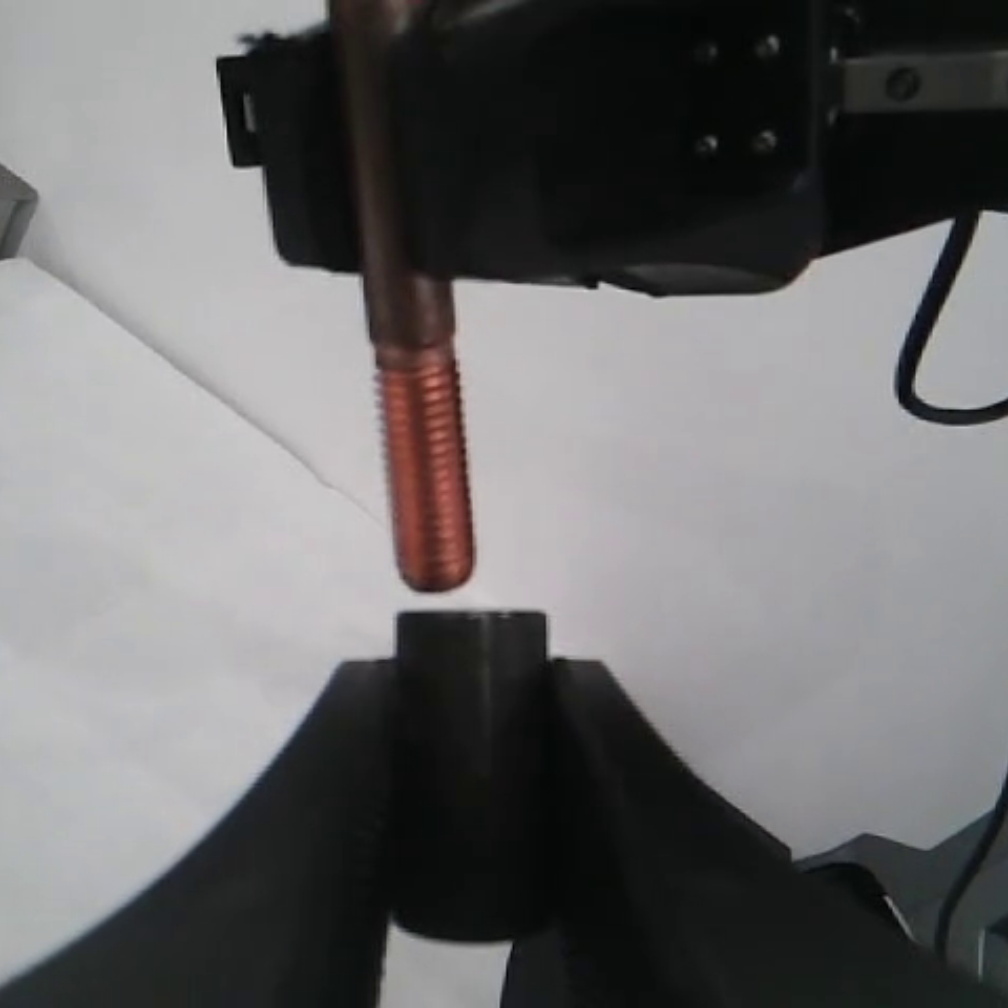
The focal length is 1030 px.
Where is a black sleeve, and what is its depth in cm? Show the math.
Position in the image: (471, 843)
Edges: (464, 941), (472, 612)
Span in the image = sqrt((472 - 464)^2 + (941 - 612)^2) = 329 px
True span ≈ 3.2 cm
Distance = focal length * true span / span in the image = 1030 * 3.2 / 329 = 10.0 cm
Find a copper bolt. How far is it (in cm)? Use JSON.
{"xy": [418, 450], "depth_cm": 11.0}
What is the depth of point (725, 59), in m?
0.114
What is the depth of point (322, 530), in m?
0.782
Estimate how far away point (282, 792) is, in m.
0.086
